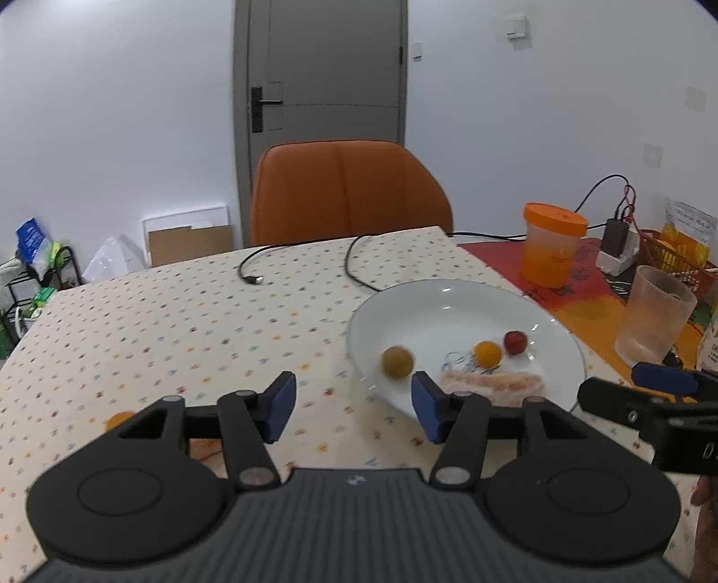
Edge to edge, the small yellow-green round fruit at <397, 361> spans 1.0 inches.
Taking depth into account, the dark red fruit at <514, 341> and the small yellow-green round fruit at <397, 361> are 4.6 inches apart.
Comparing the dark red fruit at <514, 341> and the orange-lidded cup, the smaller distance from the camera belongs to the dark red fruit.
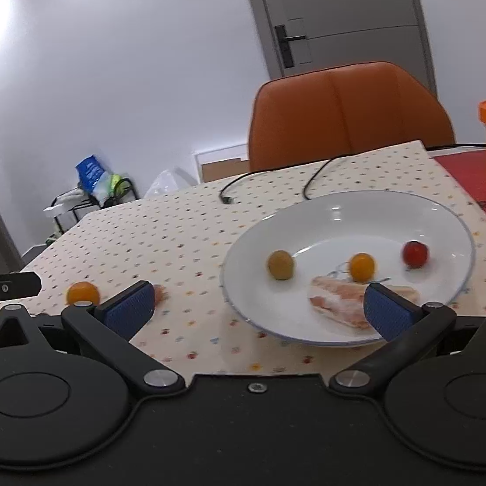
Taking depth into account, the yellow fruit at <281, 263> and the small orange fruit at <79, 291> are 8.5 inches apart.
Comparing the red fruit at <414, 253> and the small orange fruit at <79, 291>, the smaller distance from the camera belongs to the red fruit.
